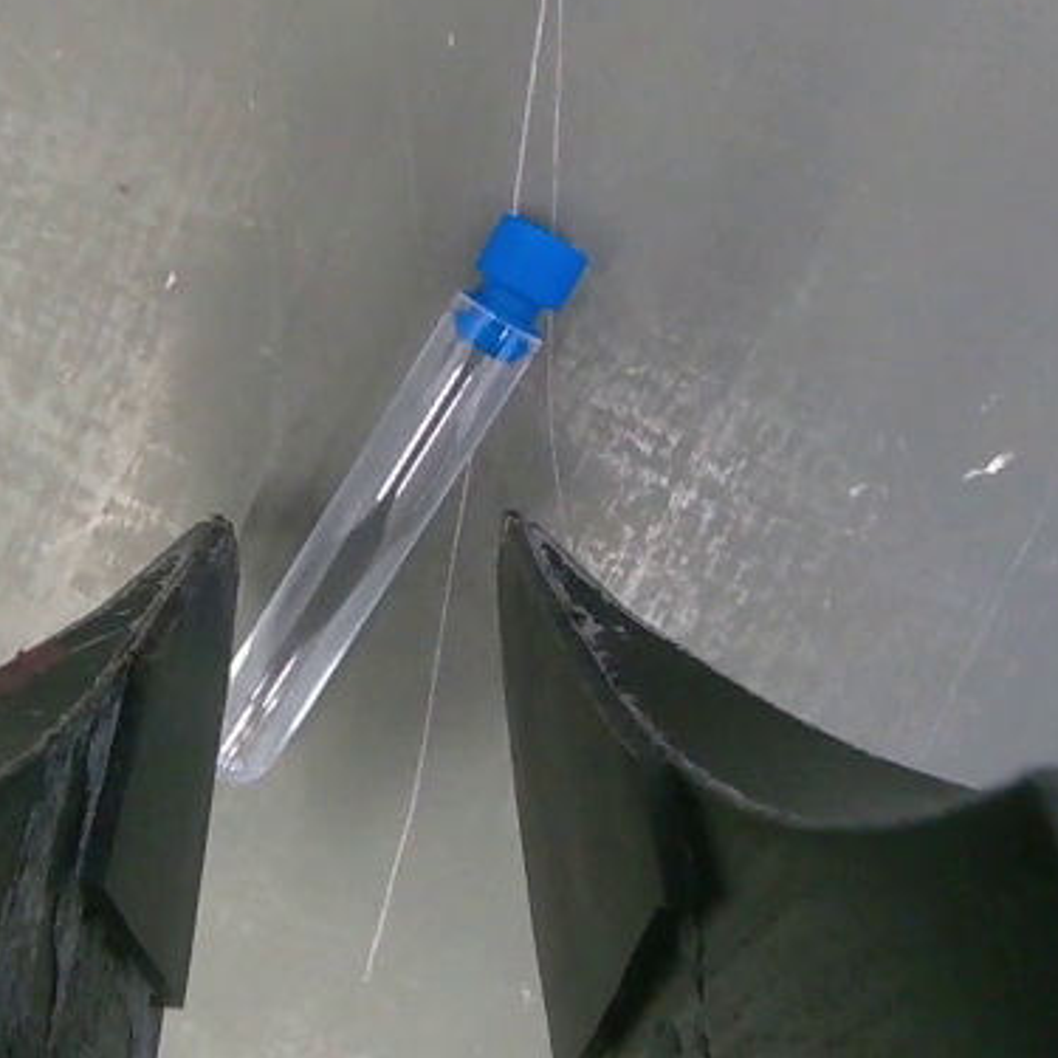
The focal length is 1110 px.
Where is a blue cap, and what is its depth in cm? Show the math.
Location: (529, 269)
Edges: (483, 348), (549, 233)
Size in the image = √((549 - 483)² + (348 - 233)²) = 133 px
Physical size ≈ 1.7 cm
Distance from the camera = focal length · physical size / size in the image = 1110 · 1.7 / 133 = 14.2 cm
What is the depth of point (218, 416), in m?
0.15
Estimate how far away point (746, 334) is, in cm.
15.0
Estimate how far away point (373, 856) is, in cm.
16.5
